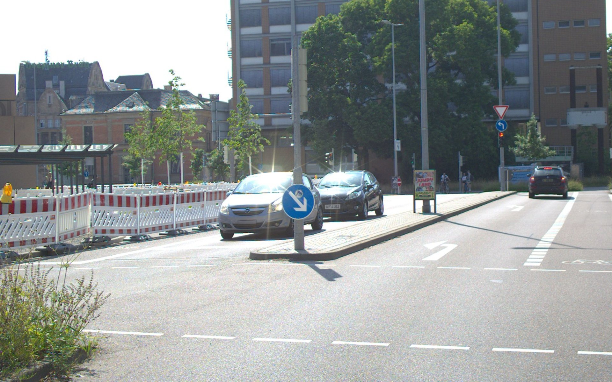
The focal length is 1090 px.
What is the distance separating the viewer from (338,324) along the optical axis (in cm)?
1069

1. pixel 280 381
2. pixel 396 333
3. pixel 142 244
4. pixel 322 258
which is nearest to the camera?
pixel 280 381

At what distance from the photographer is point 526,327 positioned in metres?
10.5

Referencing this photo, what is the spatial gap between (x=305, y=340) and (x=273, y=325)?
901mm

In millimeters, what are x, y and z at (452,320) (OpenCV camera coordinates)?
(1499, 1337, 11008)

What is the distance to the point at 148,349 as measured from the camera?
924 cm

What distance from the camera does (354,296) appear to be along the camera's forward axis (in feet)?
42.8

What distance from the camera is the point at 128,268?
1766cm

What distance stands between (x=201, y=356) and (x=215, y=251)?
1193cm

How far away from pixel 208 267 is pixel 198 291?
3.51m

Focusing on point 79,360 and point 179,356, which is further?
point 179,356

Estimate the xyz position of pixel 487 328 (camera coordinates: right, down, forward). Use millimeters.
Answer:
(1773, 1353, 10520)

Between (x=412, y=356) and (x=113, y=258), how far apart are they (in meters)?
12.1

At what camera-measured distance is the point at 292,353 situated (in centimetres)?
916

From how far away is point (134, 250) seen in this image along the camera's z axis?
71.1 ft

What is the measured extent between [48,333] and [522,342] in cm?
410

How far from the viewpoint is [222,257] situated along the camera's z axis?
19.5 meters

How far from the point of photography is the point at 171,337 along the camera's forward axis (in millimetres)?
9893

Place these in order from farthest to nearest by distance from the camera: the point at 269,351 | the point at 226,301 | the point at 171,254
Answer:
the point at 171,254
the point at 226,301
the point at 269,351

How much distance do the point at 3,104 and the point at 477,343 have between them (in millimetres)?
56369

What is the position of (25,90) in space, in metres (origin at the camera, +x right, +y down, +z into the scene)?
(-16.03, -5.52, 62.85)

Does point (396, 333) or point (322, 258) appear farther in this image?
point (322, 258)

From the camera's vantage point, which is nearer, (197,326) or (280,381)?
(280,381)
